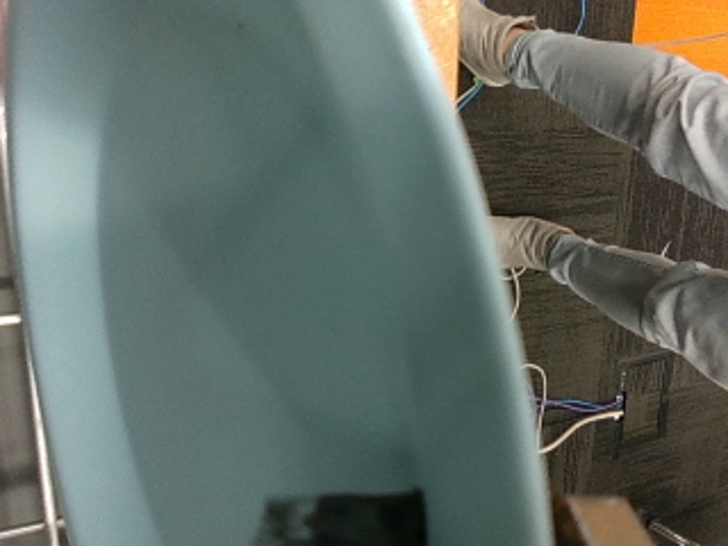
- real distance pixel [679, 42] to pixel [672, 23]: 0.04 m
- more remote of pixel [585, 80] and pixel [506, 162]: pixel [506, 162]
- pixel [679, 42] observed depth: 1.40 m
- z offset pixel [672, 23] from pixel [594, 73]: 0.41 m
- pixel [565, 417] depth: 1.55 m
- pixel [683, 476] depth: 1.80 m
